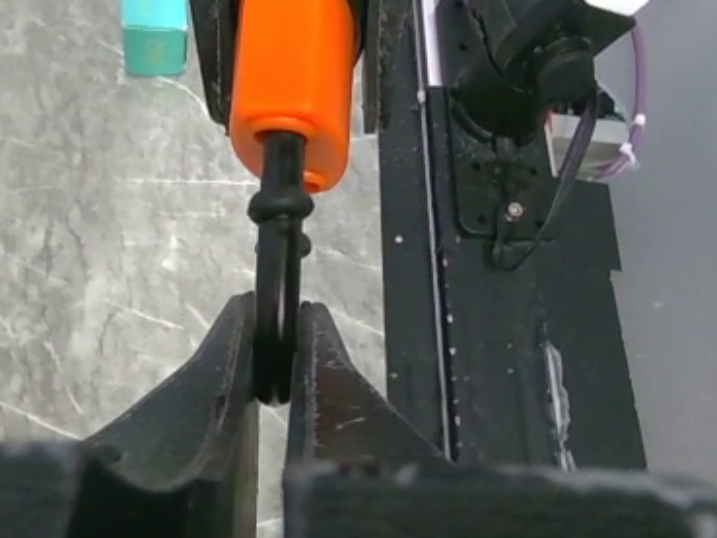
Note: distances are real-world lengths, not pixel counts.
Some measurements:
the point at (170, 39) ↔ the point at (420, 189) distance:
19.0 centimetres
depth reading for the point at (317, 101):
11.6 centimetres
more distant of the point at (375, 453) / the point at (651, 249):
the point at (651, 249)
